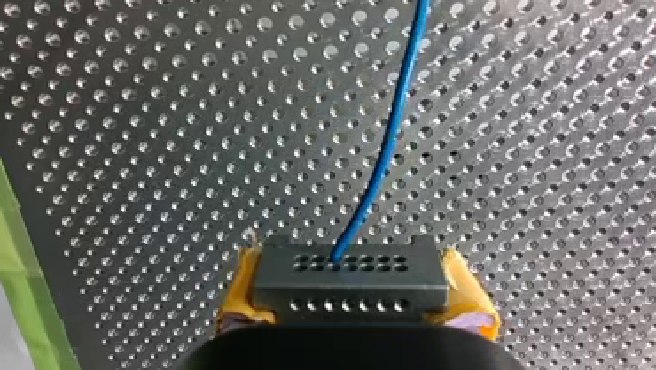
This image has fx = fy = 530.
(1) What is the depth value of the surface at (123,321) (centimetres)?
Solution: Around 47.7 cm.
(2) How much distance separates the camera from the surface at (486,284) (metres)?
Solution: Somewhere near 0.432 m.
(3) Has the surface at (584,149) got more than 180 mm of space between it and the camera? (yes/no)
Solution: Yes.
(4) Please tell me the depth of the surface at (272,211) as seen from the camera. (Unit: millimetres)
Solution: 413 mm.
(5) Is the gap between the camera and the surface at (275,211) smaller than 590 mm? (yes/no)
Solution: Yes.
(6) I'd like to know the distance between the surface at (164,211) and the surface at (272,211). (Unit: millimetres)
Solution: About 83 mm.
